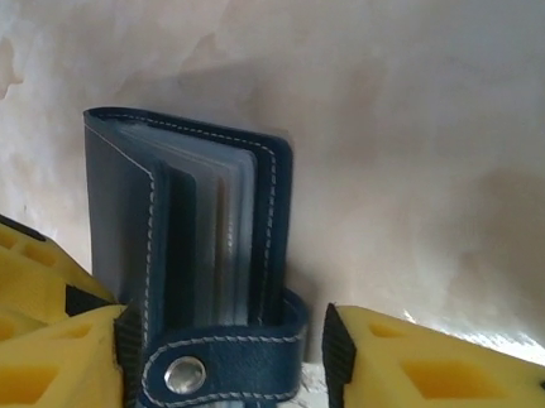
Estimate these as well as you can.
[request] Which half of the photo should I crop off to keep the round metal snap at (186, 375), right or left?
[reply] right
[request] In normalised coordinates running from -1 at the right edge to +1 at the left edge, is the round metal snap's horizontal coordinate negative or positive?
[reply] positive
